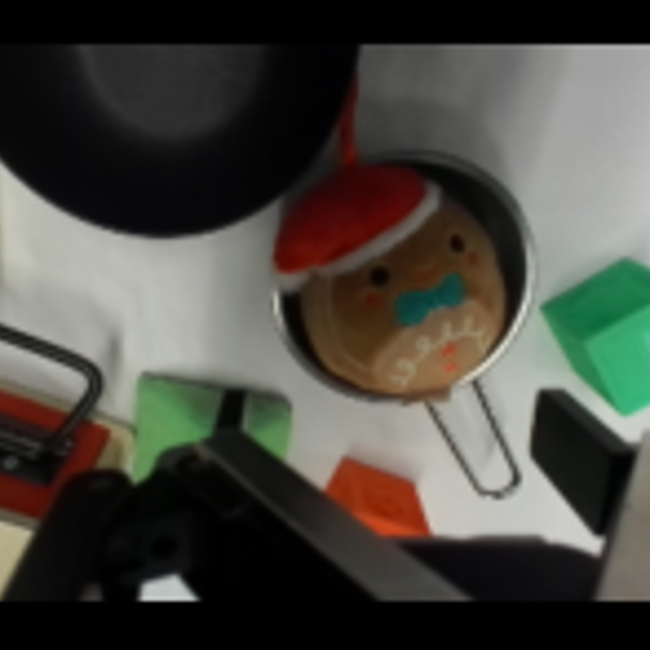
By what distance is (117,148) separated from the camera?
27.7 cm

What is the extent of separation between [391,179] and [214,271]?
0.12 m

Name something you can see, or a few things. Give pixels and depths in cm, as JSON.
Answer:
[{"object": "glossy black bowl", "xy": [152, 126], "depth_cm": 28.2}, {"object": "silver pan", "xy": [501, 249], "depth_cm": 28.4}, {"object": "potato", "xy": [404, 298], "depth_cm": 23.8}, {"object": "orange block", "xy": [382, 493], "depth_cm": 34.9}]

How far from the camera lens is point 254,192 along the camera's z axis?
0.830ft

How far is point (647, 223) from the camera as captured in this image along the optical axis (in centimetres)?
32.5

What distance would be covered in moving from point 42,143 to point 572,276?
30.1cm

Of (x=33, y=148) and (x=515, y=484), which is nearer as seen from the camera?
(x=33, y=148)

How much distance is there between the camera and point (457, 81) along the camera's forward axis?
28.9 cm

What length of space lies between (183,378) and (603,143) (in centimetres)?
27.9

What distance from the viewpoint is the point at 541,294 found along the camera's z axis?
13.19 inches

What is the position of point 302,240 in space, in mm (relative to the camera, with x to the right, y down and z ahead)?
(-11, -39, 247)

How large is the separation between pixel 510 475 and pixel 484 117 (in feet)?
0.77

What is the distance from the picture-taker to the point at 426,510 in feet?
1.27

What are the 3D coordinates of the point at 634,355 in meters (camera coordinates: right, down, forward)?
(0.162, 0.017, 0.296)

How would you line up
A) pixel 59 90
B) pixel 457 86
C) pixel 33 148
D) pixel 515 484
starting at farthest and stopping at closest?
pixel 515 484 > pixel 457 86 > pixel 59 90 > pixel 33 148

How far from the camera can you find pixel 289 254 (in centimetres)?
25.3

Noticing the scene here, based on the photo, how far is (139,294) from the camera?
315 mm

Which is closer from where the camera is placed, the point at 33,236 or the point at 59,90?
the point at 59,90
